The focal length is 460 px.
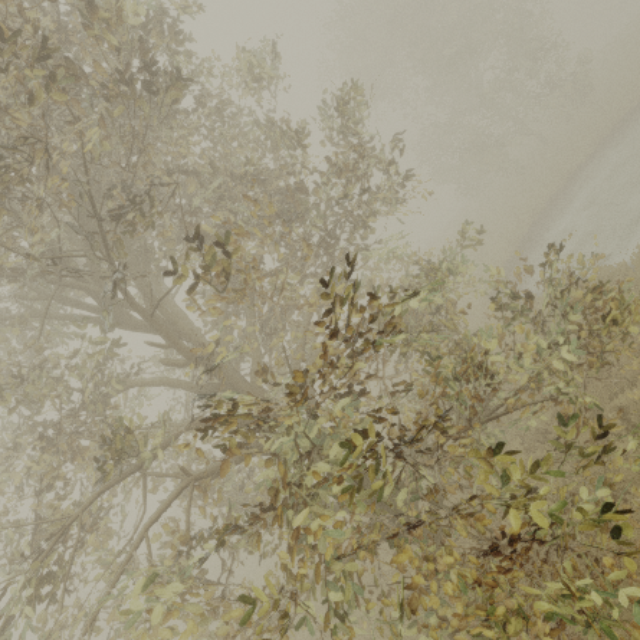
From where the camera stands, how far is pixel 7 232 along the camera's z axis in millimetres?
5198

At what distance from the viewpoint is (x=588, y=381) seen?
11.4m

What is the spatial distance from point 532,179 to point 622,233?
1504 cm

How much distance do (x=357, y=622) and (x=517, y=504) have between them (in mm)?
4962

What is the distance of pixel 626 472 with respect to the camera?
8120 millimetres

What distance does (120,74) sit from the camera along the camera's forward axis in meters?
4.70

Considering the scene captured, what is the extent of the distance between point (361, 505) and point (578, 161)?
26.2 meters

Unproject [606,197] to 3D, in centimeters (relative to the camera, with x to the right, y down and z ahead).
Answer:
(1183, -511, 1850)

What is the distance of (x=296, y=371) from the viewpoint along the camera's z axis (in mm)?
3018

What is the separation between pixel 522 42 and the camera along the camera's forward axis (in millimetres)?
26631

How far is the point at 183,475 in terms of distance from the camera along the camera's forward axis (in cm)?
653

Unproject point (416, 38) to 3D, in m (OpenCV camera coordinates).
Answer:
(5.70, -16.68, 25.77)

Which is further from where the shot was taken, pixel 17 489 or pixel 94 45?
pixel 17 489

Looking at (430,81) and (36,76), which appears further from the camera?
(430,81)

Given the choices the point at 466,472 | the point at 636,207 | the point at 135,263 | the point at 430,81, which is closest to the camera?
the point at 466,472

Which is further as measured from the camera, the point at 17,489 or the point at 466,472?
the point at 17,489

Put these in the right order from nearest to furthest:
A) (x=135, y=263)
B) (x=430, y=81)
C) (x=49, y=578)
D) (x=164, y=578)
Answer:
1. (x=164, y=578)
2. (x=49, y=578)
3. (x=135, y=263)
4. (x=430, y=81)

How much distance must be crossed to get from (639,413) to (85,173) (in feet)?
33.2

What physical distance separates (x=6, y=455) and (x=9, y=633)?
3064 mm

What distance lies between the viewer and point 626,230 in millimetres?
15374

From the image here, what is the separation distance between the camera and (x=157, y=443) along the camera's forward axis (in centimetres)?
622

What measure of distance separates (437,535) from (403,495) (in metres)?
4.09
